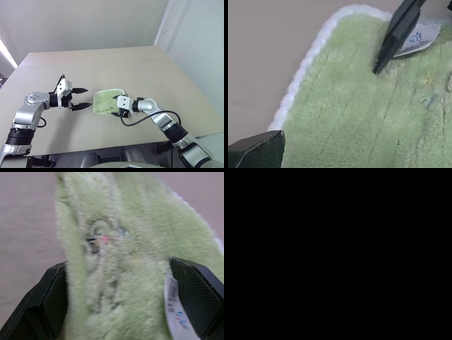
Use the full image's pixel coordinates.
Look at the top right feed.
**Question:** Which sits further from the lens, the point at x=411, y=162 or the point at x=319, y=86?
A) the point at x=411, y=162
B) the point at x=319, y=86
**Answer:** B

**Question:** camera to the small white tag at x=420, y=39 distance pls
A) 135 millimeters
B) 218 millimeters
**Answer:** B

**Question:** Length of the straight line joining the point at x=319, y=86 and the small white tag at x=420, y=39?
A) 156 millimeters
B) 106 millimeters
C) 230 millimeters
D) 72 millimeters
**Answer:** D

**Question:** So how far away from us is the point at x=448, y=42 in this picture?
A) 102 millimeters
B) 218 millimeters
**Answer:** B

